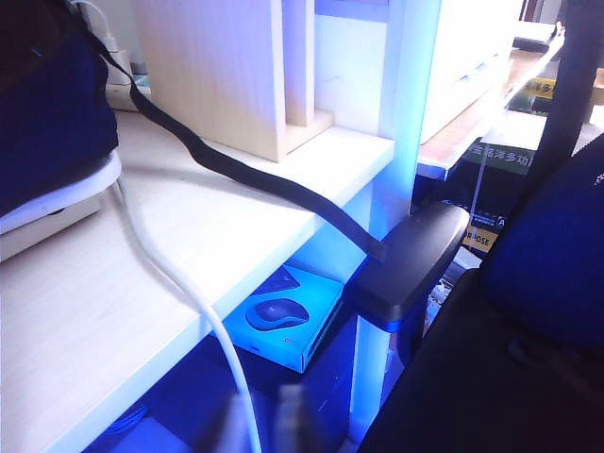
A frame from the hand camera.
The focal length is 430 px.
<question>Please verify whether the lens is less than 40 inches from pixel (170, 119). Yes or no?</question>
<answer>yes</answer>
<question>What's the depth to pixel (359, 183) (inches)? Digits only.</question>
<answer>19</answer>
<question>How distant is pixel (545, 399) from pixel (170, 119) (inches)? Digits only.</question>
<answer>22</answer>
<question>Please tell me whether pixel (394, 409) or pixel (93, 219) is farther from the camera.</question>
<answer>pixel (394, 409)</answer>
